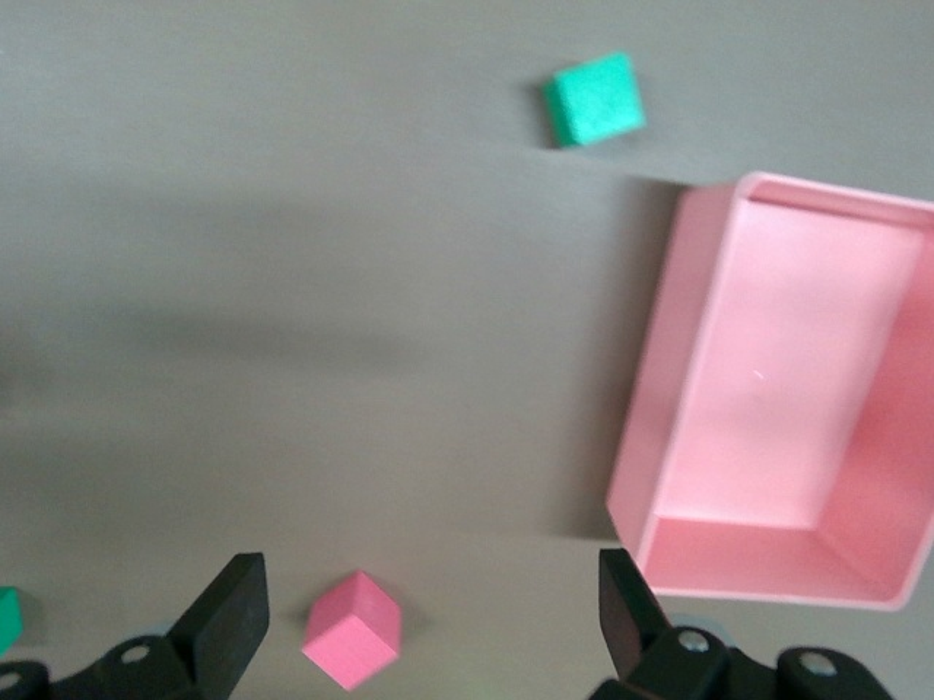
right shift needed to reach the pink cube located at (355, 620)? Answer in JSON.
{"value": false}
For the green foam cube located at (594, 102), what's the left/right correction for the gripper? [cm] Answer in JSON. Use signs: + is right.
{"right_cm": 9.7}
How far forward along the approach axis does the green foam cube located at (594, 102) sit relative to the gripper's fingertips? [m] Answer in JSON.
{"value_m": 0.241}
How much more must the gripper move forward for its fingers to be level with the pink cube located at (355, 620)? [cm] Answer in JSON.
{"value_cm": 29.6}
